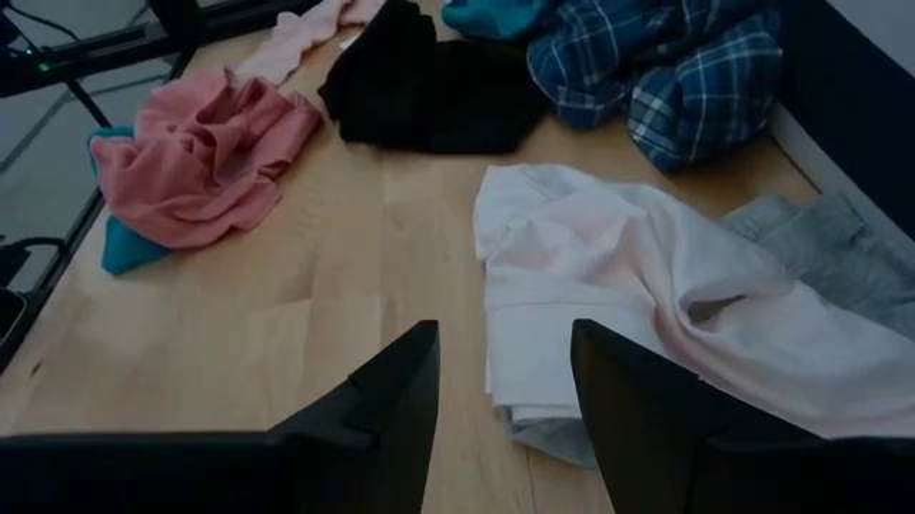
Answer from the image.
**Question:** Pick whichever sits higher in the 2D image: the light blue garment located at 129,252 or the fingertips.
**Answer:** the light blue garment located at 129,252

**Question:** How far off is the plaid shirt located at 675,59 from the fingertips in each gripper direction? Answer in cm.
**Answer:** 12.5 to the right, 7.1 up and 22.0 forward

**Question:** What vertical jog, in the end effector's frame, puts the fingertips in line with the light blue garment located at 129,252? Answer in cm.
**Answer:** 5.3 down

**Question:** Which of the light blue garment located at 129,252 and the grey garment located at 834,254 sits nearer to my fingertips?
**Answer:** grey garment

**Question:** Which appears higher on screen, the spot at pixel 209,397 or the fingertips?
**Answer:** the fingertips

